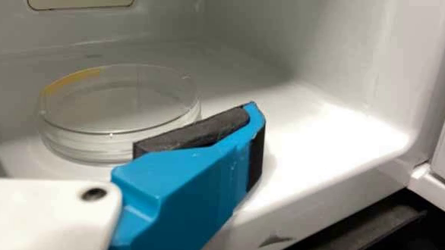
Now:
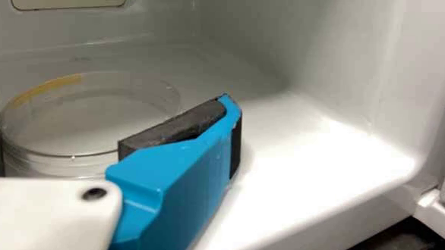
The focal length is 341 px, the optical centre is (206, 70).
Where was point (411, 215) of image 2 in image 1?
[405, 187]
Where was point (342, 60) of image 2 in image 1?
[341, 51]
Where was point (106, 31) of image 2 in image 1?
[116, 29]
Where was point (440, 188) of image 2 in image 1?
[430, 162]
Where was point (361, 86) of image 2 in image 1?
[358, 74]
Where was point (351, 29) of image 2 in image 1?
[348, 23]
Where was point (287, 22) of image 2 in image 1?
[289, 18]
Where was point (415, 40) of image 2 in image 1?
[405, 31]
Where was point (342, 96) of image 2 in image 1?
[341, 83]
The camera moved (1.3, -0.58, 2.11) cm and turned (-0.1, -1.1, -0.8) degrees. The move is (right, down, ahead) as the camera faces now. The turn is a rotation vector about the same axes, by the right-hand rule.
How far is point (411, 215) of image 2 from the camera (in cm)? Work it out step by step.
Match in image 1: (405, 187)
Lens distortion: small
Without the rotation = (405, 187) rotated by (0.1, 1.1, 0.8) degrees = (412, 191)
Disparity in y = 191 - 215 = -24 px
Pixels from centre = 191 - 70 = 121 px
Depth = (focal length * move down - pixels from centre * move ahead) / disparity = (341 * (-0.58) - 121 * 2.11) / (-24) = (-197.78 - 255.31) / (-24) = -453.09 / (-24) = 18.9 cm
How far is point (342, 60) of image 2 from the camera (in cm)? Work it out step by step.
Match in image 1: (341, 51)
Lens distortion: small
Without the rotation = (341, 51) rotated by (0.1, 1.1, 0.8) degrees = (349, 52)
Disparity in y = 52 - 60 = -8 px, too small to triangulate
Estimated depth ≈ 20.7 cm
